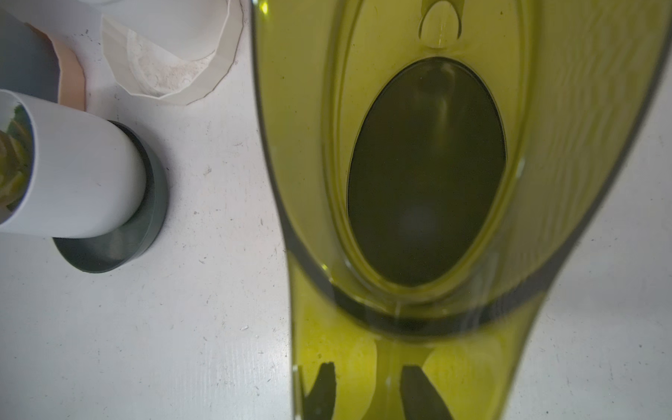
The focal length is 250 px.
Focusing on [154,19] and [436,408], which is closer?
[436,408]

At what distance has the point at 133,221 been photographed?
0.806 feet

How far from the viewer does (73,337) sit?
259 mm

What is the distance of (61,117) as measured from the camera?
196 mm

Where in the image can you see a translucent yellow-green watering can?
(427, 164)

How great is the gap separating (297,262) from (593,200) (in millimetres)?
206

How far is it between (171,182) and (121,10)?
11.8 cm

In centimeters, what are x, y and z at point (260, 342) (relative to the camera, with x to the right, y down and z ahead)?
(-6.1, 10.2, 20.4)

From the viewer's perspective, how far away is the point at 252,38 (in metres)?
0.237

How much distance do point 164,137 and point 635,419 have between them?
0.405 m

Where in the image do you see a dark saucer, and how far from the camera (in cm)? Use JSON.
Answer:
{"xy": [104, 252], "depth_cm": 25.0}

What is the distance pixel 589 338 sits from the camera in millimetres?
143

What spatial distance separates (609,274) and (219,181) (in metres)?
0.296

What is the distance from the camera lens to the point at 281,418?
19.2 centimetres

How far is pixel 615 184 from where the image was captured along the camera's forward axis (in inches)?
5.87

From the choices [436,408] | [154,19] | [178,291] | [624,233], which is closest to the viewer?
[436,408]

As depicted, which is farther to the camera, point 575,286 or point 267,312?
point 267,312

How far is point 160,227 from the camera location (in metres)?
0.241

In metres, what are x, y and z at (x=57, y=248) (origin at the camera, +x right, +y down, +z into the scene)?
(-0.254, 0.033, 0.246)
